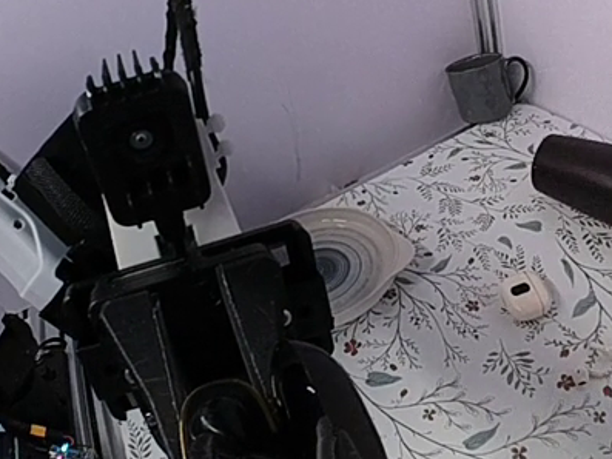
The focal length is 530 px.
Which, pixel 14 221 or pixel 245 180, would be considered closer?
pixel 14 221

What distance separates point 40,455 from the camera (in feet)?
1.51

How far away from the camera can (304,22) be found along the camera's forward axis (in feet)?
2.11

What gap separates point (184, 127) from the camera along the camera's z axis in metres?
0.15

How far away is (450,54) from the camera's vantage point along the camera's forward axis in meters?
0.76

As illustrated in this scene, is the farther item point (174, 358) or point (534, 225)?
point (534, 225)

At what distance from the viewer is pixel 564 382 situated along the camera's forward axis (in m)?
0.41

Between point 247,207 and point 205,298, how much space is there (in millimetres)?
560

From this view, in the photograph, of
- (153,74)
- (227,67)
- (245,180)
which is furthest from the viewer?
(245,180)

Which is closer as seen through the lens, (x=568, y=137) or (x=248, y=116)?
(x=568, y=137)

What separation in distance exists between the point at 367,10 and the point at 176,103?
59.4 centimetres

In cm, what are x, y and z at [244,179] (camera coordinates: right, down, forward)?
(-8.5, -6.9, 71.8)

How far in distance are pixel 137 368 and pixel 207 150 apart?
2.94 inches

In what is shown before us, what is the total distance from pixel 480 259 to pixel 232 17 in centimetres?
40.5

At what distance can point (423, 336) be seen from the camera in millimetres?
497

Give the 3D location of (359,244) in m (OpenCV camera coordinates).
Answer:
(0.062, 0.017, 0.605)

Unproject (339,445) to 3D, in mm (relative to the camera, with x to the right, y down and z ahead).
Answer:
(6, 37, 85)

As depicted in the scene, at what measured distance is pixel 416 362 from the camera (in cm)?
47.4

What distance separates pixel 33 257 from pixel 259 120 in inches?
17.70

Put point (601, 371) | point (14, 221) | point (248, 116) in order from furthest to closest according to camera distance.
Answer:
point (248, 116) → point (601, 371) → point (14, 221)

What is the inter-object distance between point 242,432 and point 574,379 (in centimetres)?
39.6

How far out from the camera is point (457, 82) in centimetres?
74.4

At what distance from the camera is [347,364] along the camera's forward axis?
49.3cm
